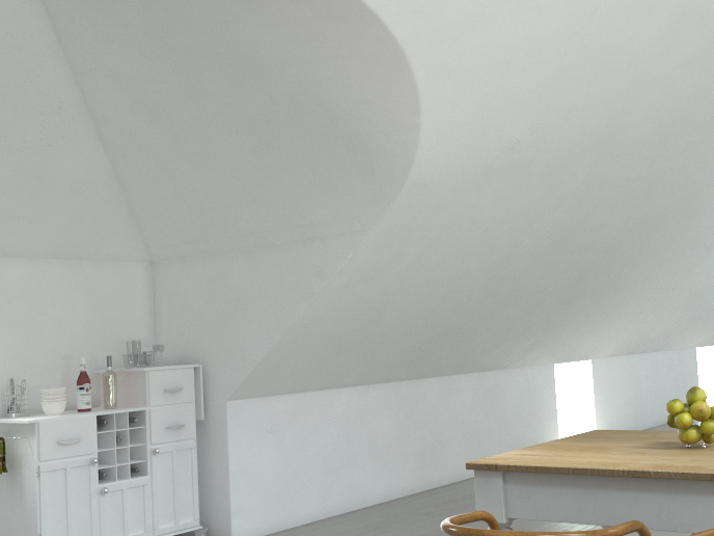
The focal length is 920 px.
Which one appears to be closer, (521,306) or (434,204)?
(434,204)

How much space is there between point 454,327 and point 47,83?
3.47 m

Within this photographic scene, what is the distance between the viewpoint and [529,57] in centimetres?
467

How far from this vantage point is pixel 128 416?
18.7ft

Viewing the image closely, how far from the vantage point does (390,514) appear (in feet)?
21.5

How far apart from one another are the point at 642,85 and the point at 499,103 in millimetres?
1229

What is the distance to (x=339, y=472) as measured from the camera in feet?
22.2

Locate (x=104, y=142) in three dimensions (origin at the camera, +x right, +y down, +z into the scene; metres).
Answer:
(-1.48, -0.73, 5.51)

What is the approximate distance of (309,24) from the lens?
4.05 m

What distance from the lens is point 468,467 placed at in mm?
3179

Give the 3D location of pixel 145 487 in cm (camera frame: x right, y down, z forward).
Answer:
(-129, 134, 573)

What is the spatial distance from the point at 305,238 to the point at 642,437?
262cm

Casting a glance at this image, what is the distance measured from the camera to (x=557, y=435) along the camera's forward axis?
30.3ft

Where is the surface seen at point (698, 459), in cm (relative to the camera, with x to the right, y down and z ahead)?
(110, 62, 289)

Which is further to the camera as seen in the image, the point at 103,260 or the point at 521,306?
the point at 521,306

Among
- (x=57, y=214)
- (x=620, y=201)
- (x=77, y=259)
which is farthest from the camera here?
(x=620, y=201)

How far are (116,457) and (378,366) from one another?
2029 mm

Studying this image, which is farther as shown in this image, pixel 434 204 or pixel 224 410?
pixel 224 410

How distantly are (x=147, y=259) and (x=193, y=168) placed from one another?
124cm

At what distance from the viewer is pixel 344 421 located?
6.84 m

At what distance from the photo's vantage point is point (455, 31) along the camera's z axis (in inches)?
165

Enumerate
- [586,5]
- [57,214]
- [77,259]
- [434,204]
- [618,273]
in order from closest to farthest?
[586,5]
[434,204]
[57,214]
[77,259]
[618,273]

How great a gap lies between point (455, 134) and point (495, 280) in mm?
2117
